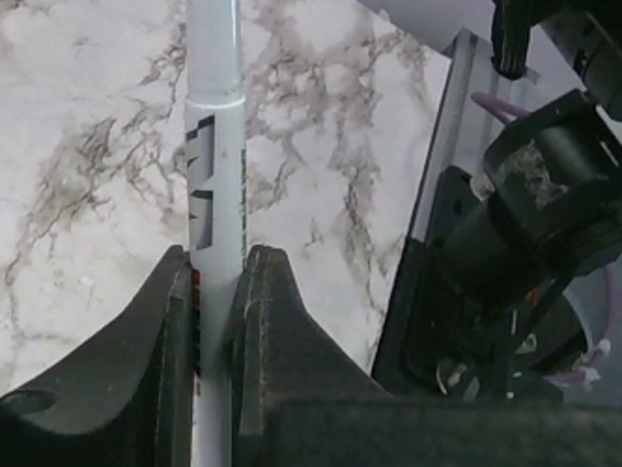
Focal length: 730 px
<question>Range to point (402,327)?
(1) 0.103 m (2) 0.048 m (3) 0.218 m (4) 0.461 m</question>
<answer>4</answer>
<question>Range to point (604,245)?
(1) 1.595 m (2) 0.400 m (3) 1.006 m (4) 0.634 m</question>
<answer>2</answer>
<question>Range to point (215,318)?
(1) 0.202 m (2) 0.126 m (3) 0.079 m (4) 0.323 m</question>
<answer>2</answer>
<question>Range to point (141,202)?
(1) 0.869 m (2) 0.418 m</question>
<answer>2</answer>
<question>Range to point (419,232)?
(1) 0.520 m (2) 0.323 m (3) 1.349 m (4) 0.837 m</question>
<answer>1</answer>
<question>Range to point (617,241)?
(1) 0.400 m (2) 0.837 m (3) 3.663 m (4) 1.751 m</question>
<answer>1</answer>
